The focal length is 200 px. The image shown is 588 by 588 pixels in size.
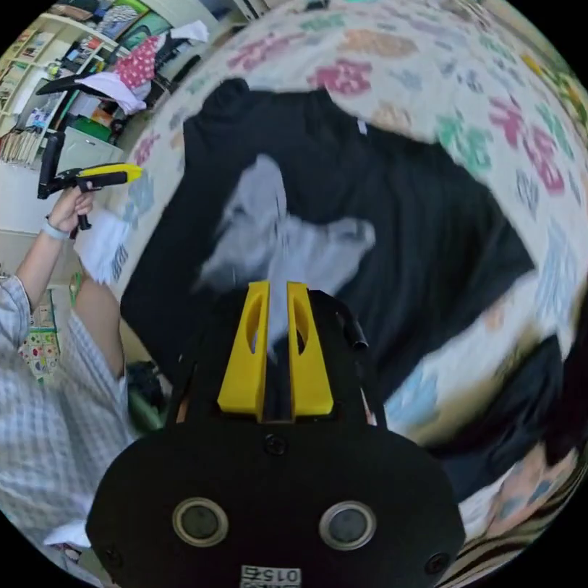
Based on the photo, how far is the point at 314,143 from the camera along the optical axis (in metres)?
0.292

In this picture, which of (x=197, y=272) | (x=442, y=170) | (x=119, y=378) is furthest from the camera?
(x=119, y=378)

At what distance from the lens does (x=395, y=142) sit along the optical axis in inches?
9.84

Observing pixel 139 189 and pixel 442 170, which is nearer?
pixel 442 170

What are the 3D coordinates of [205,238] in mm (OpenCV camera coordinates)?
(-169, -107, 359)

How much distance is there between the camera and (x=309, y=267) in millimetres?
300

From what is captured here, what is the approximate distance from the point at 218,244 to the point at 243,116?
297 mm

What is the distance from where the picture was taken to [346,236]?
0.283 m

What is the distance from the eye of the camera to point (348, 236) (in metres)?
0.282

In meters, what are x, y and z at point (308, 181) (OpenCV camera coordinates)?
(0.025, -0.179, 0.298)

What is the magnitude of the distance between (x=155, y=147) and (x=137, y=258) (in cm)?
36.0

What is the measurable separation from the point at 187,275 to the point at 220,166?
23.4 centimetres

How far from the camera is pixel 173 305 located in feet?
1.280

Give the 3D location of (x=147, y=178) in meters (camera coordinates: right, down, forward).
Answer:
(-0.419, -0.335, 0.437)

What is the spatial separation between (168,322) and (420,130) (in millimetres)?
619

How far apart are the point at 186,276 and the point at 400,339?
0.395 metres

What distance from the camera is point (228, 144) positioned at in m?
0.343

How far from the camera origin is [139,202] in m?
0.444

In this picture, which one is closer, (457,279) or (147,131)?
(457,279)

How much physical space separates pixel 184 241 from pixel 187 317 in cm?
16.0

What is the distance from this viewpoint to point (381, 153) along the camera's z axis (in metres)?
0.259

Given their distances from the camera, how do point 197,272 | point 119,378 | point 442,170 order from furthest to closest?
point 119,378 → point 197,272 → point 442,170

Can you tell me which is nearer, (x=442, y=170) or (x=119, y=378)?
(x=442, y=170)
